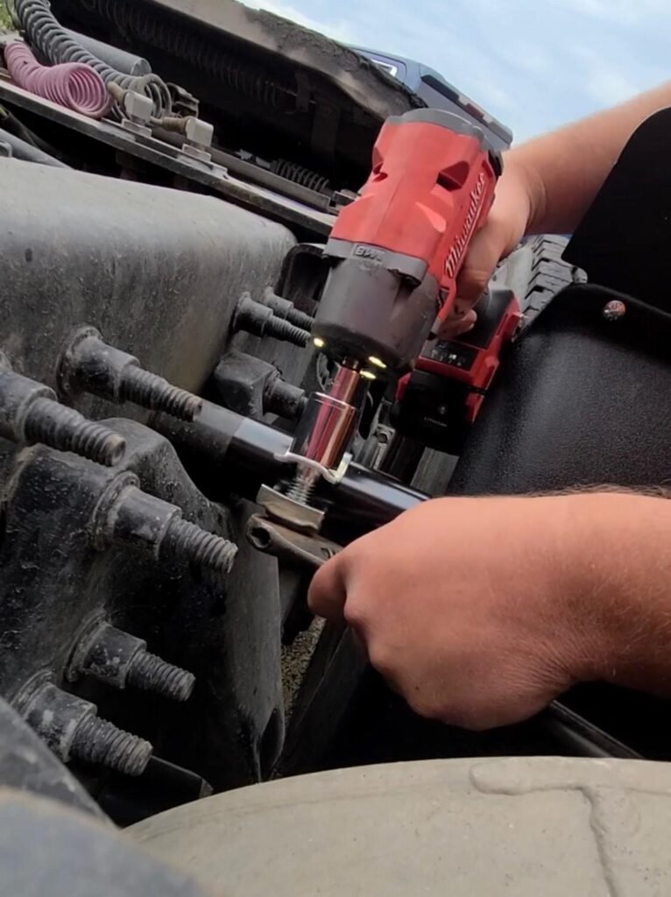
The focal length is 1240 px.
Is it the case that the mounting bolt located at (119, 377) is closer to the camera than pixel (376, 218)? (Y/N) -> Y.
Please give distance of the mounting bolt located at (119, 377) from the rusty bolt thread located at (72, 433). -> Around 3.4 in.
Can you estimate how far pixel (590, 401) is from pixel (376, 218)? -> Around 8.0 in.
